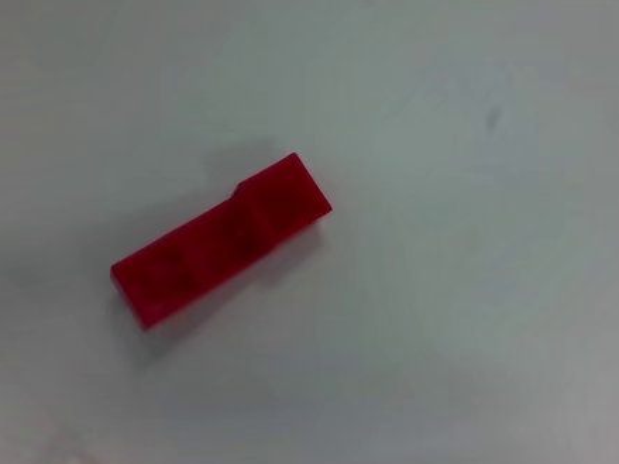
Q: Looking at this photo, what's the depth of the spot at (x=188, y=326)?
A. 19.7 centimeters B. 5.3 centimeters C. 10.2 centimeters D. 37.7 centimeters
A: A. 19.7 centimeters
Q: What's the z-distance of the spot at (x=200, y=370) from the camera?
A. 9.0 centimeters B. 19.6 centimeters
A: B. 19.6 centimeters
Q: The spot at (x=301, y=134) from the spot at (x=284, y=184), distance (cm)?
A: 1.7 centimeters.
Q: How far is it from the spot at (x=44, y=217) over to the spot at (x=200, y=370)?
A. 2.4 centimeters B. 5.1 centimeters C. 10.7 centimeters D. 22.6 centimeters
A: B. 5.1 centimeters
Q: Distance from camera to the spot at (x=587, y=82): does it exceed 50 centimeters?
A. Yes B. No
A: B. No
